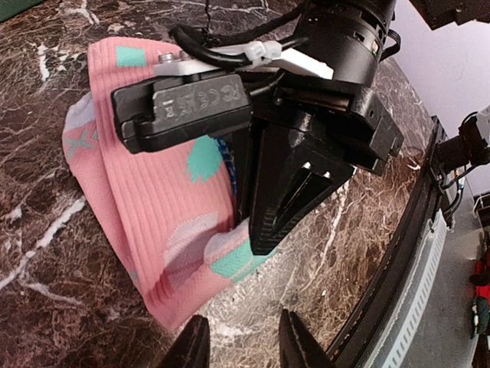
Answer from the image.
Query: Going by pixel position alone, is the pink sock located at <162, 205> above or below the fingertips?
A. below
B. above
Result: B. above
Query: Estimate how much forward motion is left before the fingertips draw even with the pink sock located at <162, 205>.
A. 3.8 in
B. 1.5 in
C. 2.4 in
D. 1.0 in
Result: C. 2.4 in
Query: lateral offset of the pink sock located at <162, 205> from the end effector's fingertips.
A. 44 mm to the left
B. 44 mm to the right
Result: A. 44 mm to the left
